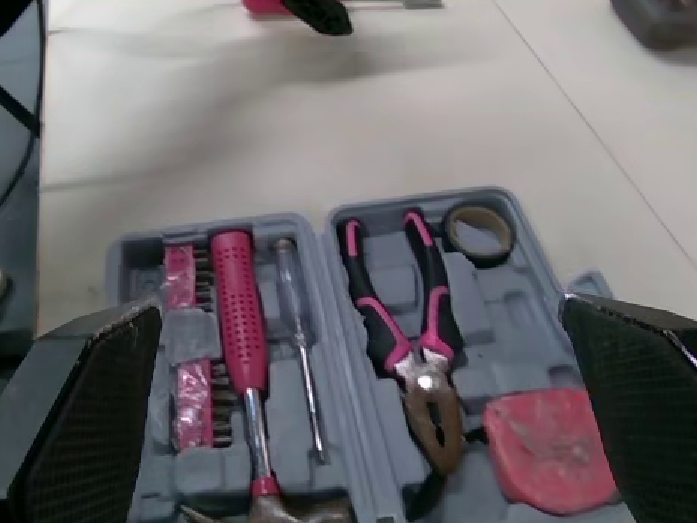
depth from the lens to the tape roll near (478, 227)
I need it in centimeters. 37.0 cm
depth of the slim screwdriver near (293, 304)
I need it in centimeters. 32.6 cm
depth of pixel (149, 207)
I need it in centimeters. 37.7 cm
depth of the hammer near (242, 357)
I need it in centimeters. 30.0 cm
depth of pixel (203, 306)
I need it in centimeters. 32.3 cm
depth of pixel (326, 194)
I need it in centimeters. 39.2 cm
